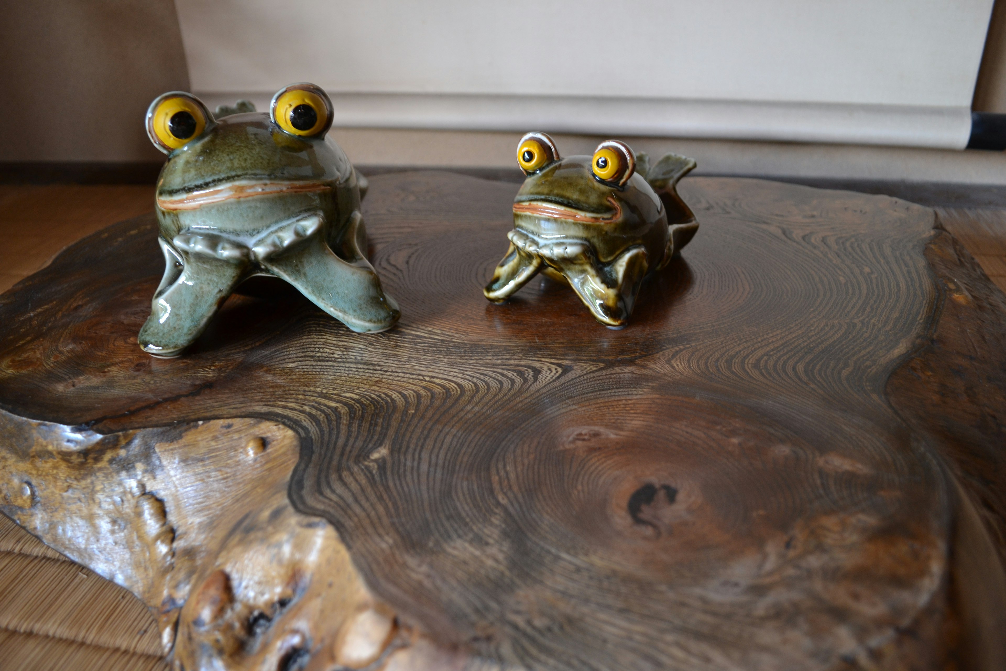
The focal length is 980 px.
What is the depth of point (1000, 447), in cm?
39.5
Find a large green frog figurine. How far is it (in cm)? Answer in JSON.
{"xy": [256, 214], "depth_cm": 43.5}
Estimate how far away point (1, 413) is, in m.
0.42
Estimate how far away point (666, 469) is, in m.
0.37
